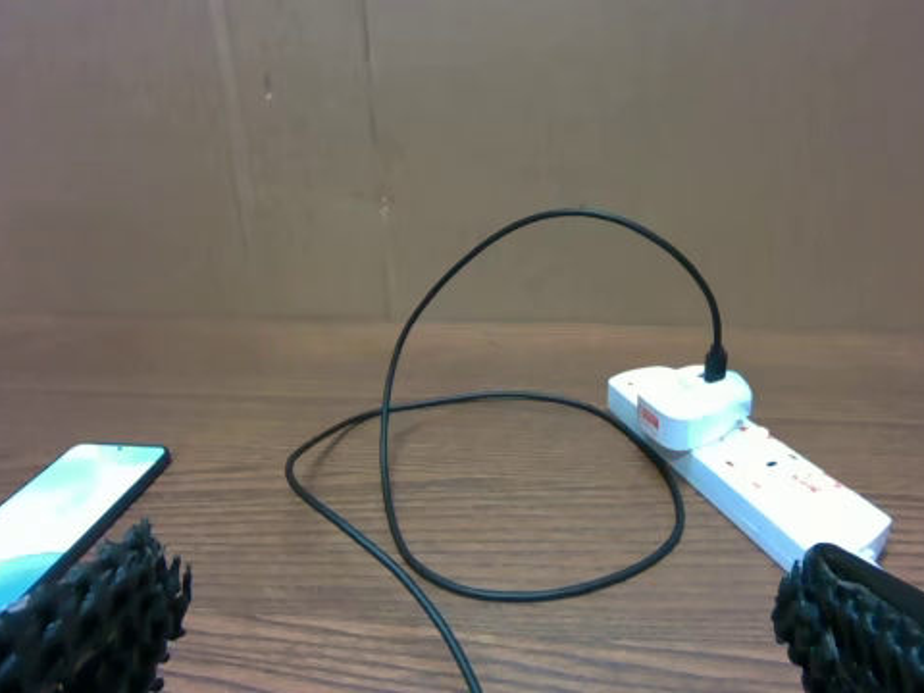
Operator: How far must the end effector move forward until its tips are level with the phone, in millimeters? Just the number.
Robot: 197
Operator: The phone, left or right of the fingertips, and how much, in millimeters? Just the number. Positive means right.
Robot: -271
